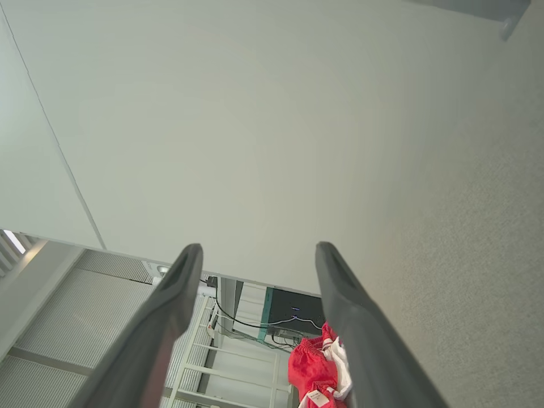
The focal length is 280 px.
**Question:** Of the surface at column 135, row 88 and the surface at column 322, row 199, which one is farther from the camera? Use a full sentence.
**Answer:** Of the surface at column 322, row 199 and the surface at column 135, row 88, the more distant from the viewpoint is the surface at column 322, row 199.

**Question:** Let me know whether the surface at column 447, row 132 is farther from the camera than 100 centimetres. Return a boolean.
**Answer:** false

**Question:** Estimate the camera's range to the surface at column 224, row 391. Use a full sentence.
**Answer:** The image puts the surface at column 224, row 391 at a depth of 217.8 centimetres.

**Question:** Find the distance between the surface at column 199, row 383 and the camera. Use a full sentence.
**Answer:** The depth of the surface at column 199, row 383 is 218.2 centimetres.

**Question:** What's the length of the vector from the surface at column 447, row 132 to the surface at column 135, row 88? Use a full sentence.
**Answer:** As the crow flies, the surface at column 447, row 132 to the surface at column 135, row 88 is 71.6 centimetres.

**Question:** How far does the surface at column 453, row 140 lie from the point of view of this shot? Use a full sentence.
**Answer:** In camera coordinates, the surface at column 453, row 140 has a depth of 34.9 centimetres.

